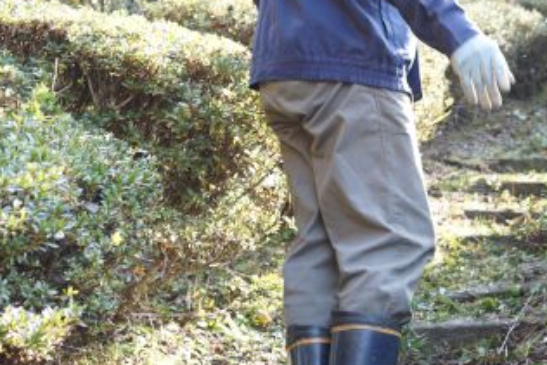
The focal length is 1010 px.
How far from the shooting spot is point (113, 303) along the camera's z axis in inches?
115

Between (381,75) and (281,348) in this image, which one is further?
(281,348)

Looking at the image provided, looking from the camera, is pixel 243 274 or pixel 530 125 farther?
pixel 530 125

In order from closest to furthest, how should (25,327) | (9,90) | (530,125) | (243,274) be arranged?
(25,327), (9,90), (243,274), (530,125)

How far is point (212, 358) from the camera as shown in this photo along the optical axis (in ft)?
13.3

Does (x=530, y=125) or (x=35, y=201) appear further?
(x=530, y=125)

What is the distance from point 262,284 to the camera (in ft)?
15.6

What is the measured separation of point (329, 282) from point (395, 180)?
15.1 inches

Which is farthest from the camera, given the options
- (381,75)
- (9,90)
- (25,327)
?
(9,90)

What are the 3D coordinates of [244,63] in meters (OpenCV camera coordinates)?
(-0.12, -0.52, 4.35)

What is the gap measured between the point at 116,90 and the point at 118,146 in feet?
3.21

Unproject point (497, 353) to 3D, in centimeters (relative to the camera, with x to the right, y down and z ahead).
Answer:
(86, 65, 385)

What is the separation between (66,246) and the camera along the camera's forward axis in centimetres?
270

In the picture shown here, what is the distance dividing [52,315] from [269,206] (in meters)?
2.54

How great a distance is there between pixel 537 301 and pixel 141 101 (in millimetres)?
1914

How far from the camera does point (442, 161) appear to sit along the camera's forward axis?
24.4 ft

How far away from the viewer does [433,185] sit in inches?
265

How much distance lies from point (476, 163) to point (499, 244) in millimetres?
1906

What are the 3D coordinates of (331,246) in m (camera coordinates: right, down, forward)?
(0.17, 0.19, 2.99)

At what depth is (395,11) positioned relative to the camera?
2.93m

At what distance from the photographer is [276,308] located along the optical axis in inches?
179

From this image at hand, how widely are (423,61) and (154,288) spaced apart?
3680mm

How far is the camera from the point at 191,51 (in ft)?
14.1
